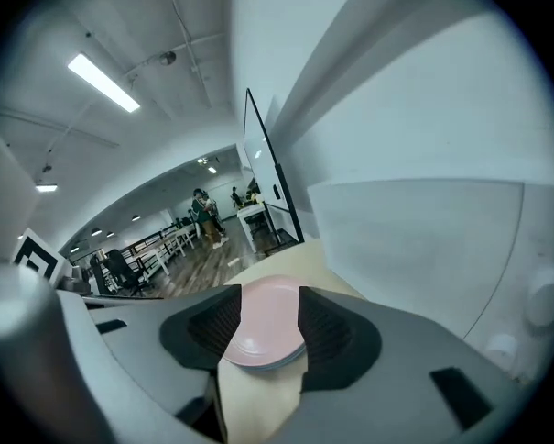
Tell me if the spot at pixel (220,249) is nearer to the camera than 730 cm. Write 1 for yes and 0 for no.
1
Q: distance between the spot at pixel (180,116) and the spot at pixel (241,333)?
379.6 cm
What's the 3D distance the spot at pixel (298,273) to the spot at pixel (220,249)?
321.2 cm
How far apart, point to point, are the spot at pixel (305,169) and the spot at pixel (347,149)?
53.1 cm
